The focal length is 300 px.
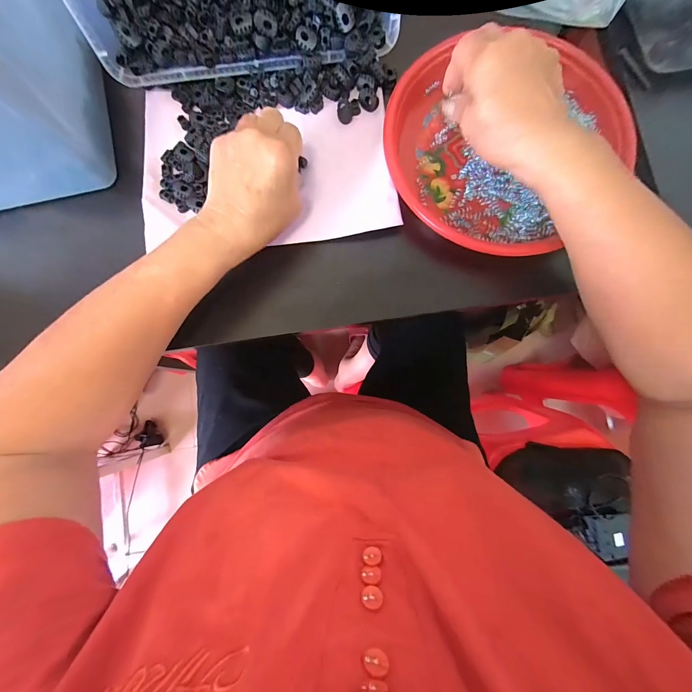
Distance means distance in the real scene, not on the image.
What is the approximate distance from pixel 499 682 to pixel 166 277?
30.3cm

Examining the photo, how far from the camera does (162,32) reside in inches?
11.73

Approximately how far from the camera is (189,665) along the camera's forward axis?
0.142 meters

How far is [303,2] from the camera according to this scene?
0.291m

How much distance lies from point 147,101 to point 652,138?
2.858ft

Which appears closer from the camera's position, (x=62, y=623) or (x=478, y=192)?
(x=62, y=623)

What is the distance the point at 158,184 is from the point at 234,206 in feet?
0.458

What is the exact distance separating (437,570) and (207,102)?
46.4cm

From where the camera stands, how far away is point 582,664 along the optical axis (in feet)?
0.437

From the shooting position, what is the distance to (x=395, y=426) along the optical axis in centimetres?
31.7

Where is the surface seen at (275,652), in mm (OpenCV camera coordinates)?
(-35, 152, 147)

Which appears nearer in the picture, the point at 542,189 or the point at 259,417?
the point at 542,189

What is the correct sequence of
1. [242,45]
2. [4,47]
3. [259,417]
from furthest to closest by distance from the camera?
[259,417] > [242,45] > [4,47]

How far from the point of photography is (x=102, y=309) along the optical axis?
223mm

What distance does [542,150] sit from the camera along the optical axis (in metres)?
0.219

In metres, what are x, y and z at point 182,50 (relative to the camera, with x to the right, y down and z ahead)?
(-0.166, -0.300, 0.301)

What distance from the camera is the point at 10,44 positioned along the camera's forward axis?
20.5cm

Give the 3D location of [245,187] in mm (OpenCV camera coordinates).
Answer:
(-80, -126, 236)

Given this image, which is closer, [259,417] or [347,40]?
[347,40]

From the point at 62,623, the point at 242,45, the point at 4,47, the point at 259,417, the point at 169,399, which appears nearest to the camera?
the point at 62,623

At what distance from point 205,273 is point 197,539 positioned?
0.634 ft

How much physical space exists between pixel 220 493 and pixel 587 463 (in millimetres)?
571

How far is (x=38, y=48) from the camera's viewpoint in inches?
9.13
